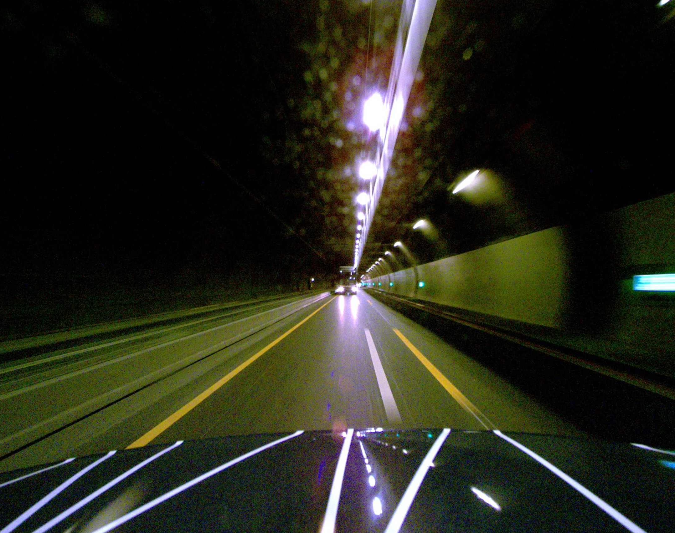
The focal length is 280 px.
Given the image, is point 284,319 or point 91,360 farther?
point 284,319

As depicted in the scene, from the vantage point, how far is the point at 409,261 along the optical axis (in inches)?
1113

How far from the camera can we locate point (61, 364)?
21.9 ft

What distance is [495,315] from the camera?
11.4 m

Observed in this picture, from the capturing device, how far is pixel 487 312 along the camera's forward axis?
12.1 meters

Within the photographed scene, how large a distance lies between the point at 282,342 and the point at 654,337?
8424 millimetres

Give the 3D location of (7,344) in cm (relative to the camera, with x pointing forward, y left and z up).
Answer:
(884, 977, -234)

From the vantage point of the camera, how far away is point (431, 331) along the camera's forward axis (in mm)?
9419

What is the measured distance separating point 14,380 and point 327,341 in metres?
6.42

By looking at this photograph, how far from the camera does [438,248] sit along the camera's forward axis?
18.3m

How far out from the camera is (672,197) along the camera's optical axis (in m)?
4.99

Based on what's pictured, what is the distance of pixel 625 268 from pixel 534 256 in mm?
3190

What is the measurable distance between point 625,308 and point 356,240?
1379 inches

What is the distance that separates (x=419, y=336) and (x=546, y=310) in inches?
158

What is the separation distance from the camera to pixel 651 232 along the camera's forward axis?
5.43 meters

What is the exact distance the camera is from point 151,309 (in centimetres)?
1539

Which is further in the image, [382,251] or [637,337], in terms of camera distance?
[382,251]

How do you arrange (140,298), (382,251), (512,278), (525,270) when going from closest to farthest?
1. (525,270)
2. (512,278)
3. (140,298)
4. (382,251)

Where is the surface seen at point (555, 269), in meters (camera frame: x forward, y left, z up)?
(8.19, -6.55, -0.09)

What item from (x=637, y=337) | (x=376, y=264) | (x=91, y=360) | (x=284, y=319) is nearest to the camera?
(x=637, y=337)

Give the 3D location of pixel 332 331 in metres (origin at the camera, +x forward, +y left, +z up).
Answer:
(9.95, 0.14, -2.29)

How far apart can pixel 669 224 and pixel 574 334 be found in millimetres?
3268

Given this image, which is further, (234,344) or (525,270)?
(525,270)
